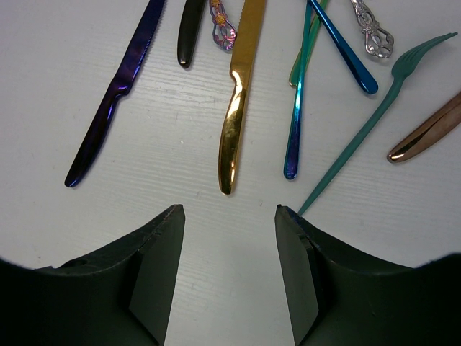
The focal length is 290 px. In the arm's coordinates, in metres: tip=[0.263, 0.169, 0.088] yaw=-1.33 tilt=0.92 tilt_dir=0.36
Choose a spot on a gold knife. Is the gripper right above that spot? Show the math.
Gold knife: pixel (234, 115)
Going straight down, the gripper lands at: (247, 203)
Offset right in the image ≈ -0.010 m
Offset up in the image ≈ 0.072 m
Image right, in the arm's axes = (cos(yaw), sin(yaw)) = (cos(-1.33), sin(-1.33)) = (0.238, -0.971)
Image up, in the arm's axes = (-sin(yaw), cos(yaw)) = (0.971, 0.238)
Move = offset right × image right + offset up × image up = -0.010 × (0.238, -0.971) + 0.072 × (0.971, 0.238) = (0.068, 0.027) m
Goal = tip + move = (0.263, 0.169) + (0.068, 0.027) = (0.331, 0.196) m
Length of the move = √(0.068² + 0.027²) = 0.073 m
Lined up (within 0.02 m)? 0.073 ≥ 0.02, so no
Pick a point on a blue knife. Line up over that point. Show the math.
Blue knife: pixel (115, 90)
Going straight down, the gripper lands at: (247, 203)
Offset right in the image ≈ -0.119 m
Offset up in the image ≈ 0.101 m
Image right, in the arm's axes = (cos(yaw), sin(yaw)) = (cos(-1.33), sin(-1.33)) = (0.238, -0.971)
Image up, in the arm's axes = (-sin(yaw), cos(yaw)) = (0.971, 0.238)
Move = offset right × image right + offset up × image up = -0.119 × (0.238, -0.971) + 0.101 × (0.971, 0.238) = (0.070, 0.140) m
Goal = tip + move = (0.263, 0.169) + (0.070, 0.140) = (0.333, 0.309) m
Length of the move = √(0.070² + 0.140²) = 0.157 m
Lined up to begin with (within 0.02 m)? 0.157 ≥ 0.02, so no
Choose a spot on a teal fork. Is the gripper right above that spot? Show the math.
Teal fork: pixel (364, 124)
Going straight down, the gripper lands at: (247, 203)
Offset right in the image ≈ 0.092 m
Offset up in the image ≈ 0.062 m
Image right, in the arm's axes = (cos(yaw), sin(yaw)) = (cos(-1.33), sin(-1.33)) = (0.238, -0.971)
Image up, in the arm's axes = (-sin(yaw), cos(yaw)) = (0.971, 0.238)
Move = offset right × image right + offset up × image up = 0.092 × (0.238, -0.971) + 0.062 × (0.971, 0.238) = (0.082, -0.075) m
Goal = tip + move = (0.263, 0.169) + (0.082, -0.075) = (0.345, 0.094) m
Length of the move = √(0.082² + (-0.075)²) = 0.111 m
Lined up (within 0.02 m)? 0.111 ≥ 0.02, so no
